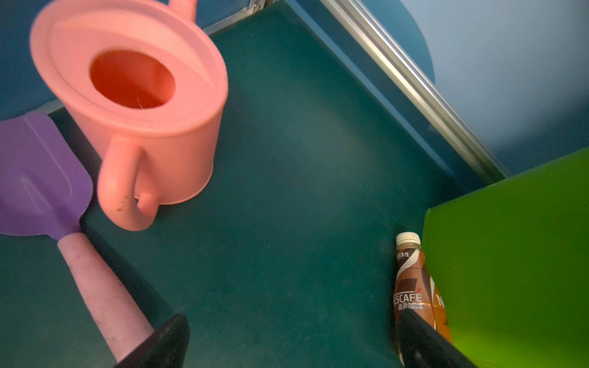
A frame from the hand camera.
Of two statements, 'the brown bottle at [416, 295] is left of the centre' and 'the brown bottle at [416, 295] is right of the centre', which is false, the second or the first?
The first

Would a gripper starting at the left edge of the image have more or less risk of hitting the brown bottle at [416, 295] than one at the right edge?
Less

